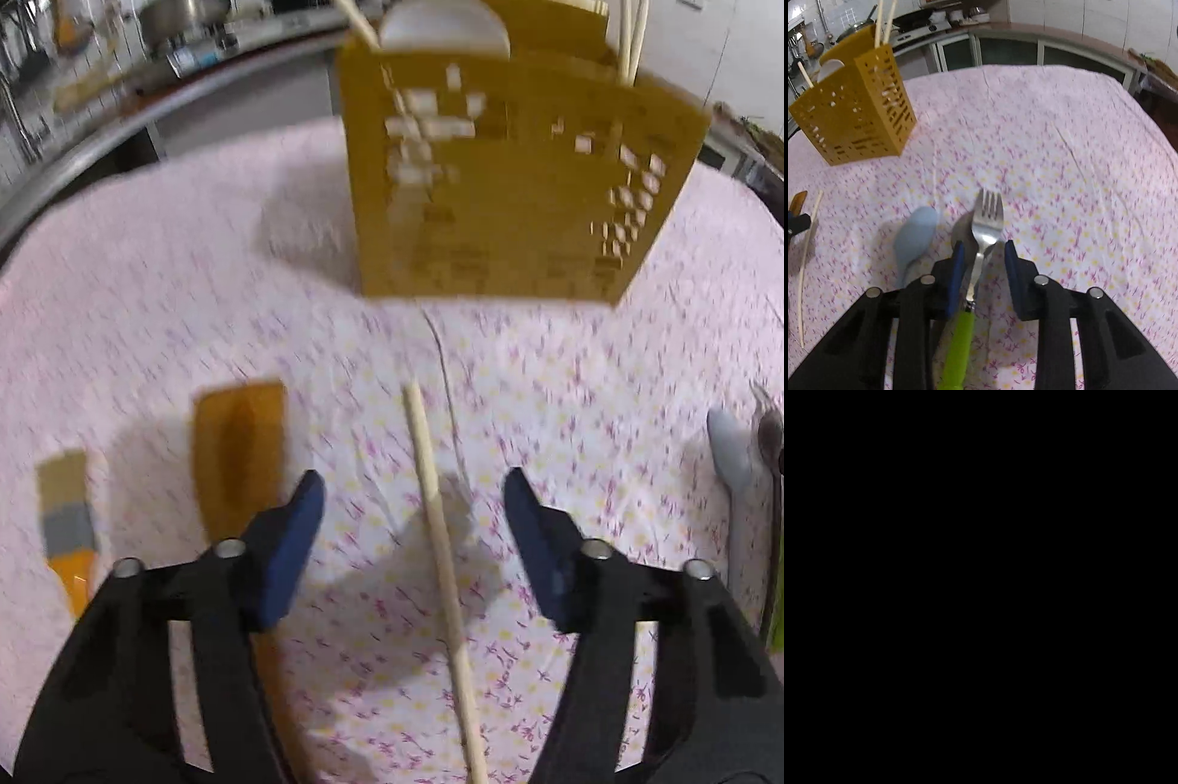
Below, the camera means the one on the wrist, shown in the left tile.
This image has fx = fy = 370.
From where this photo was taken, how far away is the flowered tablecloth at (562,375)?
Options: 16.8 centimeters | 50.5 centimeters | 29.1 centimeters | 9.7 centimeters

16.8 centimeters

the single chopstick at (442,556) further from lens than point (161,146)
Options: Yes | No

No

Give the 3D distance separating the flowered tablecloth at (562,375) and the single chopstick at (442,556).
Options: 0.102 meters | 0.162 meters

0.102 meters

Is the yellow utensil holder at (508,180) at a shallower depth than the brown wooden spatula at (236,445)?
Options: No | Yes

Yes

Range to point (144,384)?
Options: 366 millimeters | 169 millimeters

169 millimeters

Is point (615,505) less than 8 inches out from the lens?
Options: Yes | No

Yes

